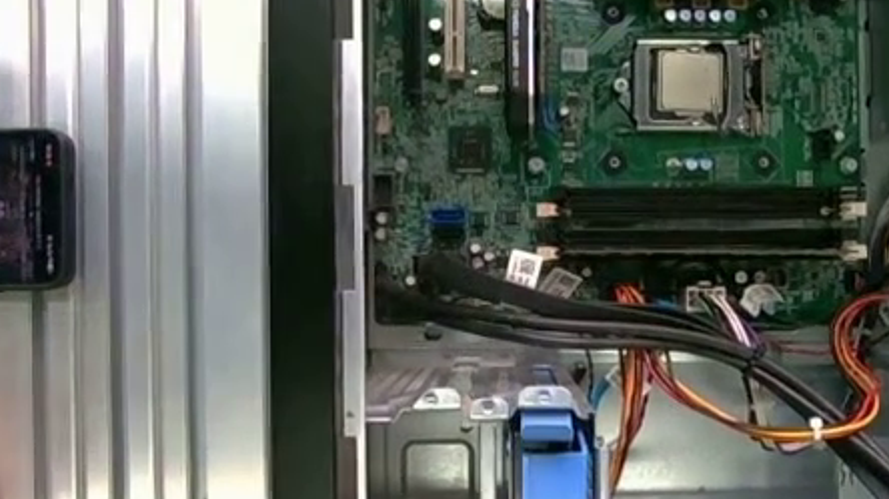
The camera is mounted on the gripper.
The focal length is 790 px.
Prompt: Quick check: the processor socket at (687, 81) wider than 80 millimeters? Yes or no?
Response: no

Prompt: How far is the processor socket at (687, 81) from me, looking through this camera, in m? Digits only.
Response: 0.386

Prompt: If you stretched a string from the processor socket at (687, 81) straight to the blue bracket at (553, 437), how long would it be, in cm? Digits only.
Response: 21.3

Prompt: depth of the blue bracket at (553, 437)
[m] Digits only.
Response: 0.248

